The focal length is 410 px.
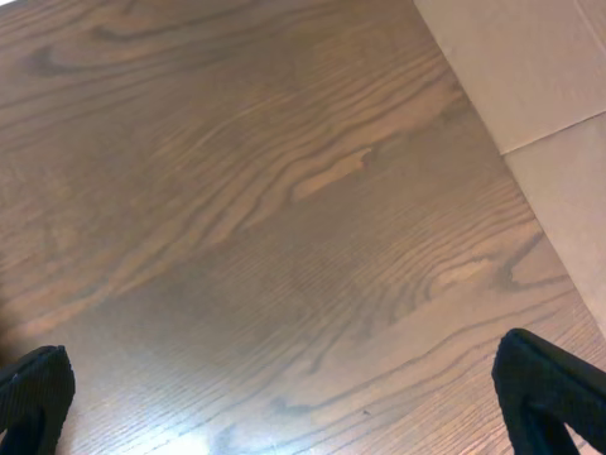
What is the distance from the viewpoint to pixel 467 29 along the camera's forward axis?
519mm

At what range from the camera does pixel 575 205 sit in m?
0.511

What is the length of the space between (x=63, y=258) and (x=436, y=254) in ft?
1.402

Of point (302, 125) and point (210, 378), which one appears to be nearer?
point (210, 378)

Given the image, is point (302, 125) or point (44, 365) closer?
point (44, 365)

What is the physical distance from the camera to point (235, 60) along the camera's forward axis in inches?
19.15

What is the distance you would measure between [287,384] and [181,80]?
1.209 feet

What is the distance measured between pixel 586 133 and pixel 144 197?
486mm

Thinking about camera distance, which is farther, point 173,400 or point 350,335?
point 350,335

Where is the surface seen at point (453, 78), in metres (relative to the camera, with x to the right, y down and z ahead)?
(0.196, -0.194, 0.553)

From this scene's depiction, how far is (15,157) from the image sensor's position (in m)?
0.414

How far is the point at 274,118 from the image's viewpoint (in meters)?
0.489

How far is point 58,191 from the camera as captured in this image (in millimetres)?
421

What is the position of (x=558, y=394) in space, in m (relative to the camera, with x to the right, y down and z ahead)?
(0.041, 0.027, 0.069)

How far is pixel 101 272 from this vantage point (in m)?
0.421

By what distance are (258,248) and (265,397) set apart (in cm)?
16.3

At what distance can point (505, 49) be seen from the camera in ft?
1.622

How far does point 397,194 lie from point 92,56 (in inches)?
15.46

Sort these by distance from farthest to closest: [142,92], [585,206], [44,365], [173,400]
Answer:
[585,206] > [142,92] > [173,400] > [44,365]

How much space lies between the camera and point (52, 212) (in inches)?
16.40

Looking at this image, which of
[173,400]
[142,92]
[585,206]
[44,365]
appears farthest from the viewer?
[585,206]

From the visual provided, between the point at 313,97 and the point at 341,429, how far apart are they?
0.387m

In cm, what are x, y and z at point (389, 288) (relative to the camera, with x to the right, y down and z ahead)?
(10.1, 7.2, 49.5)
